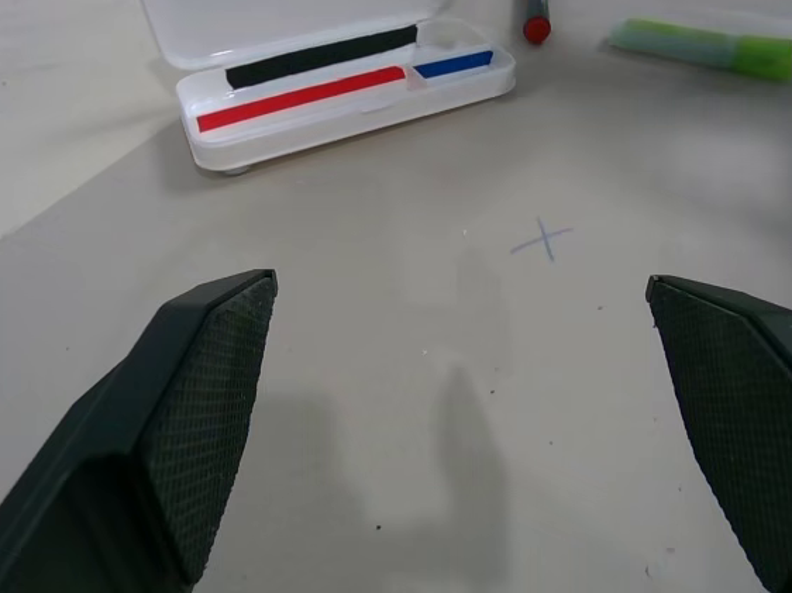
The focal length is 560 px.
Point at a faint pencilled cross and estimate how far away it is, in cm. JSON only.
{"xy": [547, 237], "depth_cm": 23.8}
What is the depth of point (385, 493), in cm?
16.7
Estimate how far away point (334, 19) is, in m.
0.314
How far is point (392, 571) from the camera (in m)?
0.152
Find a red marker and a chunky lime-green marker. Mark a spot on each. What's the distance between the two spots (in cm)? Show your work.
Red marker: at (537, 26), depth ~ 35.7 cm
Chunky lime-green marker: at (754, 57), depth ~ 32.4 cm
Difference in the image plane ~ 12.6 cm
Depth difference = 35.7 - 32.4 = 3.3 cm
Distance = sqrt(difference in the image plane**2 + depth difference**2) = sqrt(12.6**2 + 3.3**2) = 13.0 cm
